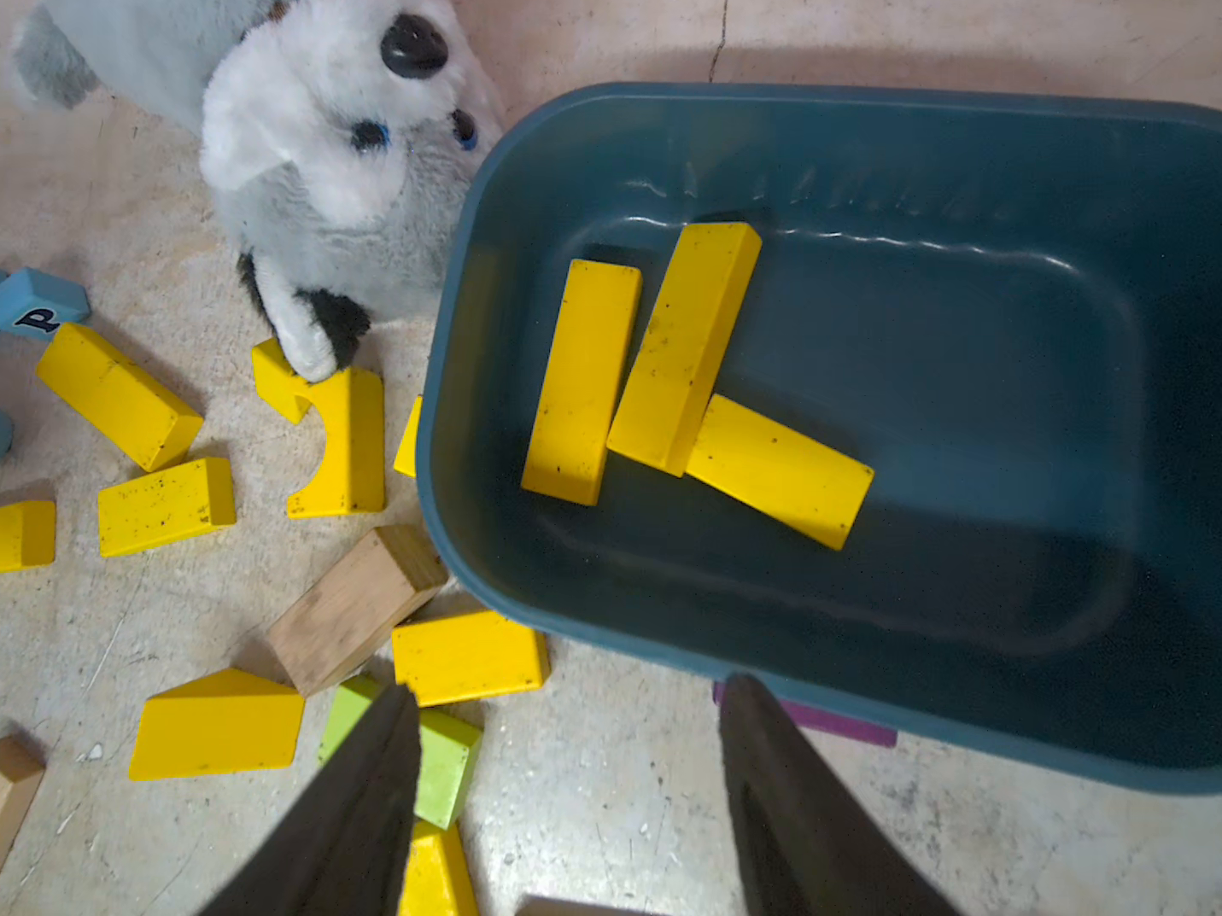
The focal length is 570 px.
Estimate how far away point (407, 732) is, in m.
0.092
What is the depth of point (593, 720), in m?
0.221
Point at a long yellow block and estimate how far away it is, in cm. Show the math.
Location: (714, 259)
Opposite edges: (643, 462), (724, 225)
Size in pixels = sqrt((724 - 643)^2 + (462 - 225)^2) = 250 px
Actual size ≈ 8.9 cm
Distance from the camera = focal length * actual size / size in pixels = 570 * 8.9 / 250 = 20.3 cm
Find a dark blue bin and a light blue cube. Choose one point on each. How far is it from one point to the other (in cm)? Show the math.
Dark blue bin: at (1055, 312), depth ≈ 20.6 cm
Light blue cube: at (37, 301), depth ≈ 28.4 cm
Difference across the image ≈ 43.8 cm
Depth difference = 28.4 - 20.6 = 7.8 cm
Total distance = sqrt(difference across the image^2 + depth difference^2) = sqrt(43.8^2 + 7.8^2) = 44.5 cm
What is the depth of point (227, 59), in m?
0.193
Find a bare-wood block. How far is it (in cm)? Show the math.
Location: (389, 575)
Opposite edges: (325, 574), (386, 638)
Size in pixels = sqrt((386 - 325)^2 + (638 - 574)^2) = 88 px
Actual size ≈ 3.3 cm
Distance from the camera = focal length * actual size / size in pixels = 570 * 3.3 / 88 = 21.4 cm
